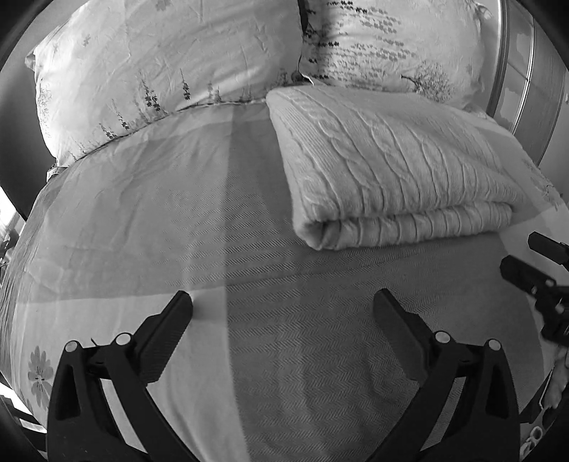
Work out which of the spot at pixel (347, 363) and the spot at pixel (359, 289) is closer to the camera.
spot at pixel (347, 363)
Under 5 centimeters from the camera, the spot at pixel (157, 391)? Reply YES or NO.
NO
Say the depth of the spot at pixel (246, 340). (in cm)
9.4
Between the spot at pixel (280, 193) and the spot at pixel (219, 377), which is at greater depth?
spot at pixel (280, 193)
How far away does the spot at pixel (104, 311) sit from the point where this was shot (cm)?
10.3
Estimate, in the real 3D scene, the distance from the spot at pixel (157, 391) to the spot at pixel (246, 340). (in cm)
5.8
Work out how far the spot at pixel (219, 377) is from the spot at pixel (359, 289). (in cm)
8.3
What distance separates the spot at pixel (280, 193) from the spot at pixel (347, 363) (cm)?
11.4
